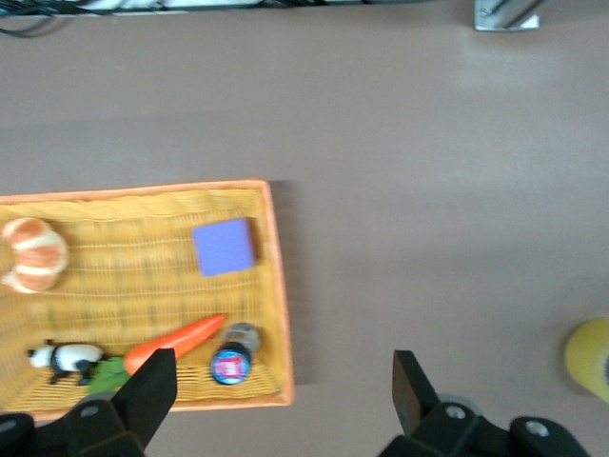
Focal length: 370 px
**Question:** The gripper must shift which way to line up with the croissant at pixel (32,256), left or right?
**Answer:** Measured against the claw, the croissant at pixel (32,256) lies left.

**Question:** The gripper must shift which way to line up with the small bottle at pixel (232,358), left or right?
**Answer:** Measured against the claw, the small bottle at pixel (232,358) lies left.

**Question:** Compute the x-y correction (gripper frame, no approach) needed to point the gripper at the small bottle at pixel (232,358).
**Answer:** The sideways and vertical offset from the gripper's axis to the small bottle at pixel (232,358) is 7.7 centimeters to the left and 10.6 centimeters down.

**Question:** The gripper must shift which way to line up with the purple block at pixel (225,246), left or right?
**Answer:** Measured against the claw, the purple block at pixel (225,246) lies left.

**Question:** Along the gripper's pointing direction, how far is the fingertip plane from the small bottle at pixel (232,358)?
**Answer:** Moving straight along its axis, the tool tip reaches the level of the small bottle at pixel (232,358) after 25.3 centimeters.

